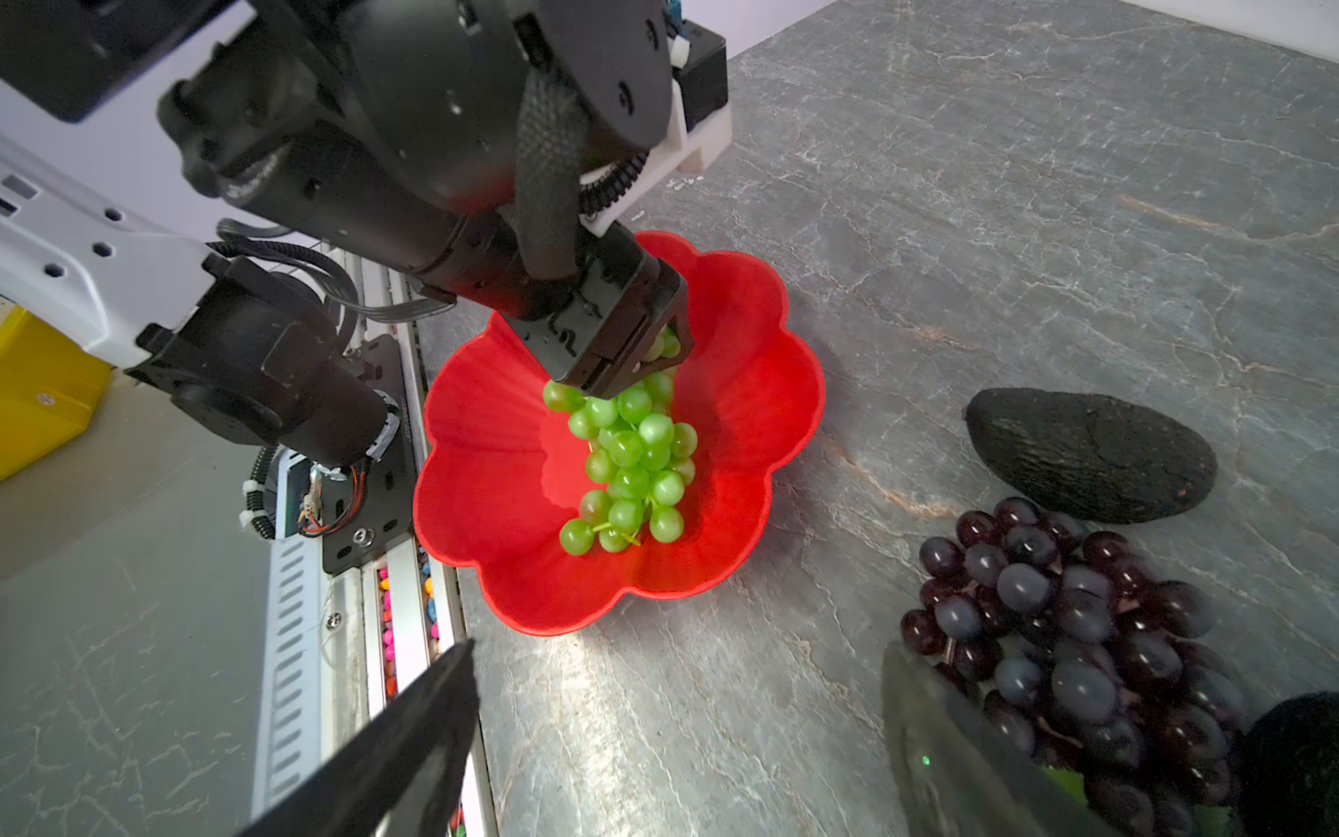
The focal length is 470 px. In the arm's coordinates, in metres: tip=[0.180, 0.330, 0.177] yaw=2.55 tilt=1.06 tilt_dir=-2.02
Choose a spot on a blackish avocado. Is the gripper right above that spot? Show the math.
Blackish avocado: at (1099, 457)
Going straight down, the gripper lands at: (753, 706)
Gap right in the picture ≈ 0.163 m
Gap up in the picture ≈ 0.083 m
Picture right, in the arm's axes = (cos(yaw), sin(yaw)) = (cos(2.55), sin(2.55)) = (-0.830, 0.558)
Picture up, in the arm's axes = (-sin(yaw), cos(yaw)) = (-0.558, -0.830)
Move = gap right * picture right + gap up * picture up = 0.163 * (-0.830, 0.558) + 0.083 * (-0.558, -0.830) = (-0.182, 0.022) m
New position = tip + move = (0.180, 0.330) + (-0.182, 0.022) = (-0.002, 0.352) m
Distance to move = sqrt((-0.182)^2 + 0.022^2) = 0.183 m
Lined up (within 0.02 m)? 0.183 >= 0.02, so no
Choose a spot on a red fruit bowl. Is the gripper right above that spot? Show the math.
Red fruit bowl: at (504, 483)
Going straight down, the gripper lands at: (753, 706)
Gap right in the picture ≈ -0.150 m
Gap up in the picture ≈ 0.119 m
Picture right, in the arm's axes = (cos(yaw), sin(yaw)) = (cos(2.55), sin(2.55)) = (-0.830, 0.558)
Picture up, in the arm's axes = (-sin(yaw), cos(yaw)) = (-0.558, -0.830)
Move = gap right * picture right + gap up * picture up = -0.150 * (-0.830, 0.558) + 0.119 * (-0.558, -0.830) = (0.058, -0.182) m
New position = tip + move = (0.180, 0.330) + (0.058, -0.182) = (0.238, 0.148) m
Distance to move = sqrt(0.058^2 + (-0.182)^2) = 0.191 m
Lined up (within 0.02 m)? 0.191 >= 0.02, so no
